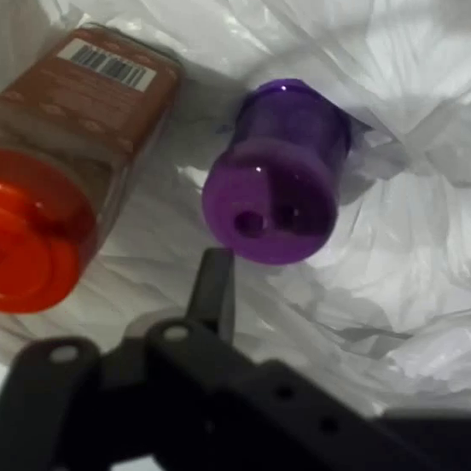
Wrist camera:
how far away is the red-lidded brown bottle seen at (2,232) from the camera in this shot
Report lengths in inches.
It's 6 in away.
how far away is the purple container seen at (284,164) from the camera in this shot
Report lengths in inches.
It's 8 in away.
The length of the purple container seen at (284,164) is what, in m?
I'd put the purple container seen at (284,164) at 0.07 m.
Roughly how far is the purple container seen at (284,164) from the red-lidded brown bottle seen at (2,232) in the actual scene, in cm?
Roughly 8 cm.
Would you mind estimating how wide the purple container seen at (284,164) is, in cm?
I'd say 4 cm.
